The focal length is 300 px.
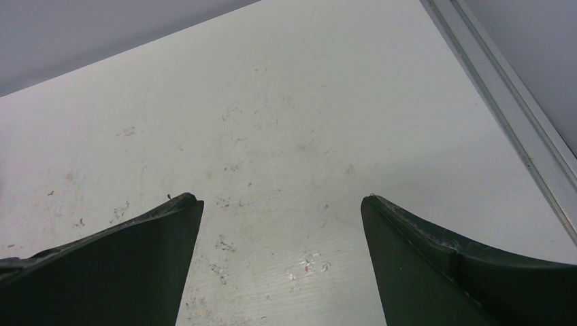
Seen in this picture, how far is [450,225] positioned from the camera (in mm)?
312

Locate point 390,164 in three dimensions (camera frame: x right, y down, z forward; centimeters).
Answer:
(12.6, 0.2, 35.7)

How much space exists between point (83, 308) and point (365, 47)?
0.461m

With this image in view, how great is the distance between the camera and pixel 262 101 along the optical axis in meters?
0.447

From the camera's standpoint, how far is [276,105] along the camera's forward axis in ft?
1.436

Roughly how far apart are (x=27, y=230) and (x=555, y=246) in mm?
688

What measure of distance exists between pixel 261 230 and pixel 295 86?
0.716ft

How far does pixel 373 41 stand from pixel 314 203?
0.265 metres

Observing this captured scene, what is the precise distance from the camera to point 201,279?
354 millimetres

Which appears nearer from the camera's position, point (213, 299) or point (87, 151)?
point (213, 299)

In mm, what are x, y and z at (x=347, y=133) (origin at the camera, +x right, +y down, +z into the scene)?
(80, -38, 389)

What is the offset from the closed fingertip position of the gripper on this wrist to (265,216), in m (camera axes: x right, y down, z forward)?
(-0.023, 0.049, 0.219)

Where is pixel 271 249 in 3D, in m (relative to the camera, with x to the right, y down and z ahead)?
(-0.018, 0.103, 0.348)

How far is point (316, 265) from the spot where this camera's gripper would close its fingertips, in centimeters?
20.7

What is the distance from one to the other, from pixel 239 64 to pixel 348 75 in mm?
184

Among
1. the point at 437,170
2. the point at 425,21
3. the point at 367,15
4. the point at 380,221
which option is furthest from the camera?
the point at 367,15

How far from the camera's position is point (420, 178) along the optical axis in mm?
341

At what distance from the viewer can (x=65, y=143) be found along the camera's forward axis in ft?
1.705

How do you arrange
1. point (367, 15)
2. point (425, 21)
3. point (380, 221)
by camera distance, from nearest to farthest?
1. point (380, 221)
2. point (425, 21)
3. point (367, 15)

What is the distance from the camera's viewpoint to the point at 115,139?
49.2 cm

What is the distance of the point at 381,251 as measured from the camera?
0.119m

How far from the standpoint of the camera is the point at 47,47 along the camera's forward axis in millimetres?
567

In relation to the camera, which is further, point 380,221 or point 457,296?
point 380,221

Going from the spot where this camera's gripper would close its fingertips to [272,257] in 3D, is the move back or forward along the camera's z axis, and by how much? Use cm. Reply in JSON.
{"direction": "forward", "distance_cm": 19.5}

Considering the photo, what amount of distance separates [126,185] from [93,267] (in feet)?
1.404

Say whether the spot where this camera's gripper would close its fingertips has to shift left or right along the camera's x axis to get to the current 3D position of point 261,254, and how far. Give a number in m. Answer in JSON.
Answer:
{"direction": "left", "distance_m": 0.026}

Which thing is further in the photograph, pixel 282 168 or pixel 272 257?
pixel 282 168
